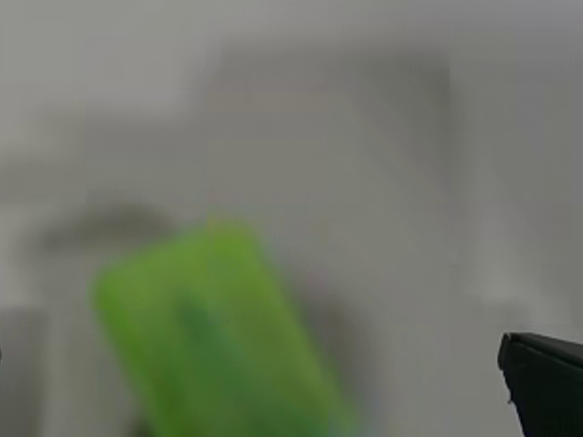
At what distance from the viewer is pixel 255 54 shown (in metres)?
0.140

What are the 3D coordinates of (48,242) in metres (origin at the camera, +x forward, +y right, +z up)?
(0.115, -0.038, -0.004)

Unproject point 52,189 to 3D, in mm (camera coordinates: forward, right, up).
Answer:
(119, -39, 5)

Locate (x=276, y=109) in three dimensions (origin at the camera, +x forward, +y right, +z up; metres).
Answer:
(0.137, -0.003, 0.019)

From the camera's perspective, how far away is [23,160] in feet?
0.392

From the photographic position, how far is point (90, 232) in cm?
11.7

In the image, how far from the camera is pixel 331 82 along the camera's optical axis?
5.62 inches

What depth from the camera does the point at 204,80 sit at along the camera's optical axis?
0.135 metres

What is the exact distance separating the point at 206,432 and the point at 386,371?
0.032 metres

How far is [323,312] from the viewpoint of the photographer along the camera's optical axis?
12.0cm

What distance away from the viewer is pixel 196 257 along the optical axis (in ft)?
0.368

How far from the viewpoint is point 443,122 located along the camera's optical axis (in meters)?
0.146

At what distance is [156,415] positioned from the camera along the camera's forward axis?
10.2 cm
